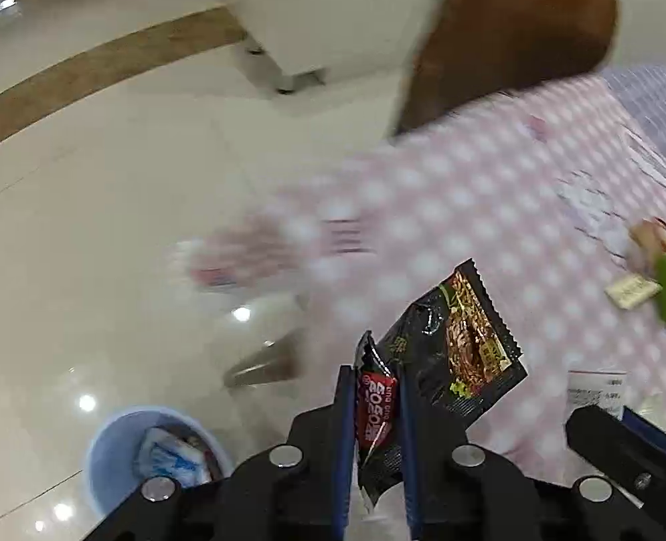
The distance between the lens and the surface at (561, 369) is 0.204 meters.
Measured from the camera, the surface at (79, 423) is 0.732 meters away.
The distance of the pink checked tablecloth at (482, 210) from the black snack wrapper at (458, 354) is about 0.122 meters.
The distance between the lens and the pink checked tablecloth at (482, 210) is 0.234 meters.
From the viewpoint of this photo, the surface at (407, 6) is 1.073 meters away.
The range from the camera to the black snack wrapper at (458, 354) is 0.142 meters.
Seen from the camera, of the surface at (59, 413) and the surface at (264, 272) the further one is the surface at (59, 413).
